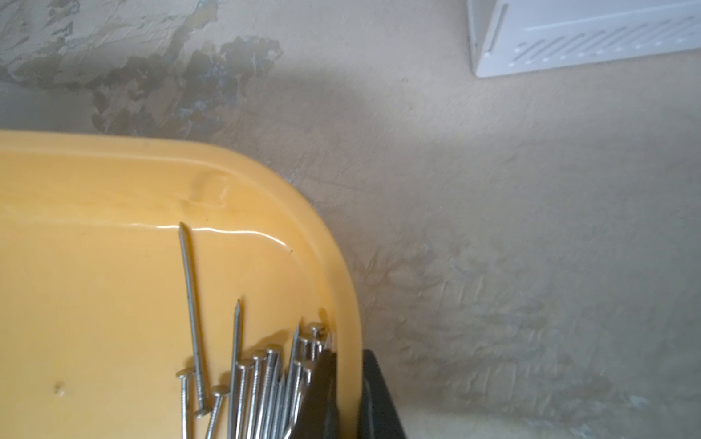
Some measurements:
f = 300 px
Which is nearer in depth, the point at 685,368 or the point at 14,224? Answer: point at 685,368
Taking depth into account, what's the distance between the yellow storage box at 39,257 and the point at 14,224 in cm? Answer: 2.0
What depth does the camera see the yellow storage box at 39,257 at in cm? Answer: 14.7
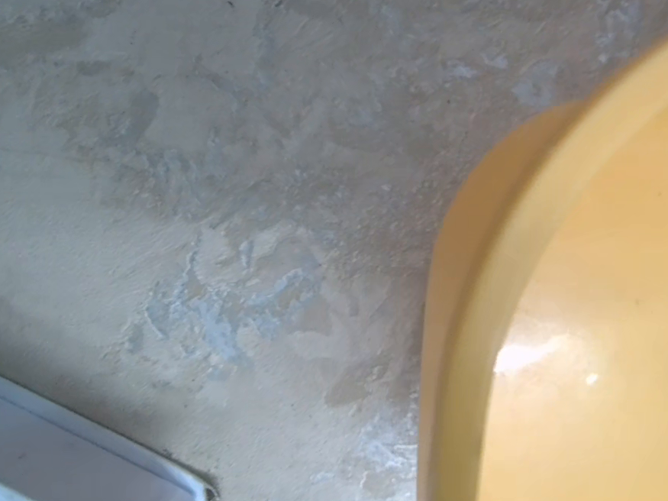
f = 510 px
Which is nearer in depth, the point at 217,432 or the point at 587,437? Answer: point at 587,437
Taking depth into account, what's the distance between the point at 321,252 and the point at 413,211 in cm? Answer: 3.6
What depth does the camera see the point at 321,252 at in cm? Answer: 19.2
